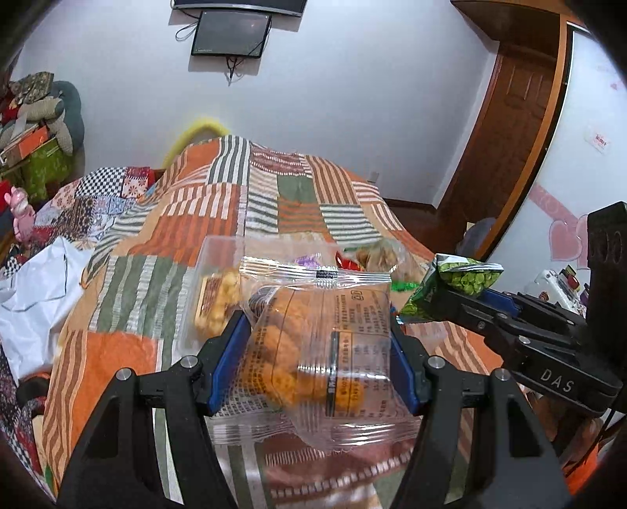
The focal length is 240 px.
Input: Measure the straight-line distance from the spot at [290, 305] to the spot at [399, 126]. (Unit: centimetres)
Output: About 188.5 cm
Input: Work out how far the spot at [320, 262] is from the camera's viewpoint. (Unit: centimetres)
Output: About 30.6 cm
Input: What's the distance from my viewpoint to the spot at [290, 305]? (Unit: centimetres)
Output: About 11.1 cm
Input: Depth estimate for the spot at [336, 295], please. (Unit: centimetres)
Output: About 11.9 cm
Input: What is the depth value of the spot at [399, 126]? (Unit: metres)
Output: About 1.577 m
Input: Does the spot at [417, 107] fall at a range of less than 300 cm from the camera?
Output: Yes
